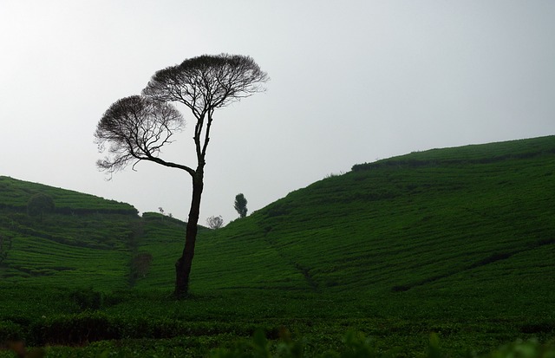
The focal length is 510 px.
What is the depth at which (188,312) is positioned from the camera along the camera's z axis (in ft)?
84.9

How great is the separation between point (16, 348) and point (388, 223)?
65601 millimetres

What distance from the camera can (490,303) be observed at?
27.6m

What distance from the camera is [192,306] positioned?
2850 cm

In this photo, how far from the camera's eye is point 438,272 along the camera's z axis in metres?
43.1

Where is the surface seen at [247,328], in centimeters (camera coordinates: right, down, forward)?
(-117, 589, 2014)

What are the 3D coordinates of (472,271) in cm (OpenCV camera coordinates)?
(1597, 761, 4206)

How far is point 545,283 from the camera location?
33.2 metres

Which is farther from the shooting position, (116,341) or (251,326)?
(251,326)

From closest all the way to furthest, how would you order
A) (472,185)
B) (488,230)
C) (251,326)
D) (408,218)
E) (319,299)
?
(251,326) < (319,299) < (488,230) < (408,218) < (472,185)

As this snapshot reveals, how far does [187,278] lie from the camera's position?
3419cm

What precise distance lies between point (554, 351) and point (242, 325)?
19268mm

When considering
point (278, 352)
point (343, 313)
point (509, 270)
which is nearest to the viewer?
point (278, 352)

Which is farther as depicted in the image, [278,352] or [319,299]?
[319,299]

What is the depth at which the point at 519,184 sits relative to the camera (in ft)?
237

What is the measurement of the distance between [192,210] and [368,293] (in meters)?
14.5

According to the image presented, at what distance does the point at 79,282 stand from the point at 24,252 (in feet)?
83.2

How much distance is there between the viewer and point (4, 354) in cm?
1334

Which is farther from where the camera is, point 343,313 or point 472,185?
point 472,185

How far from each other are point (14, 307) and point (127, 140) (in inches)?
625

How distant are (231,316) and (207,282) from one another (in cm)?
3069

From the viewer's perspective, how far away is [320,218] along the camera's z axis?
7881 cm

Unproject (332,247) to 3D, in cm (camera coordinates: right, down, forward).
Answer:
(641, 797, 5969)
